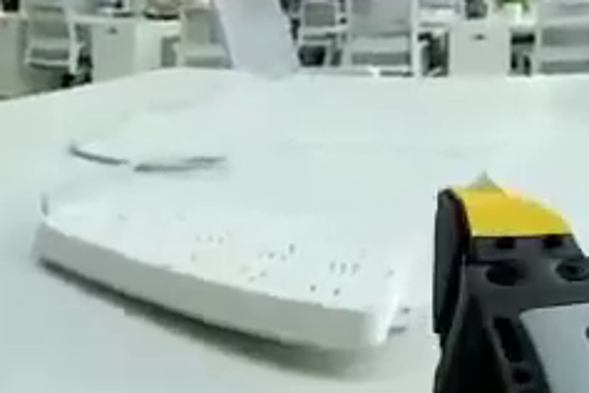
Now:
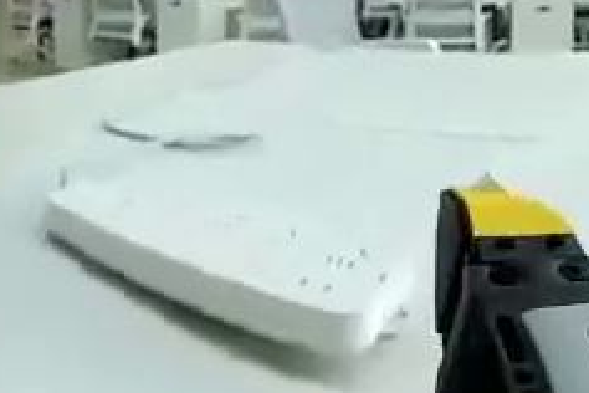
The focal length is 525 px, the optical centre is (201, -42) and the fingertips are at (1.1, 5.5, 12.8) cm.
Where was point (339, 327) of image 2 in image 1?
[355, 322]
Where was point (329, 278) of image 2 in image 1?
[335, 281]
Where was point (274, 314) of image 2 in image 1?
[280, 316]
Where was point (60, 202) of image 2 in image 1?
[53, 224]
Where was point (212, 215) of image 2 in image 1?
[202, 228]
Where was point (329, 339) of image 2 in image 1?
[344, 335]
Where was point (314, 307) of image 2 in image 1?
[325, 305]
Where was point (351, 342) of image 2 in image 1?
[368, 336]
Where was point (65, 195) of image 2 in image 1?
[54, 217]
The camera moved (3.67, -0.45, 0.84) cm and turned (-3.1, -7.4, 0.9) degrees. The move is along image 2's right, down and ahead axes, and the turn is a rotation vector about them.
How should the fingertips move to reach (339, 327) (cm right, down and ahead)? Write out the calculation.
Same point in image 1: (355, 322)
Lens distortion: too large to triangulate
Estimated depth ~ 17.2 cm
Right of the camera ~ 5.7 cm
Down from the camera ~ 15.2 cm
From the fingertips = (right, down, depth) - fingertips = (5.7, 15.2, 17.2) - (1.1, 5.5, 12.8) = (4.6, 9.7, 4.4) cm
Would closing now pinch that exact spot? no
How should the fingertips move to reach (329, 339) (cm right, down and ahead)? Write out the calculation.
Same point in image 1: (344, 335)
Lens distortion: too large to triangulate
Estimated depth ~ 17.2 cm
Right of the camera ~ 5.3 cm
Down from the camera ~ 15.9 cm
From the fingertips = (right, down, depth) - fingertips = (5.3, 15.9, 17.2) - (1.1, 5.5, 12.8) = (4.2, 10.4, 4.4) cm
Would closing now pinch that exact spot? no
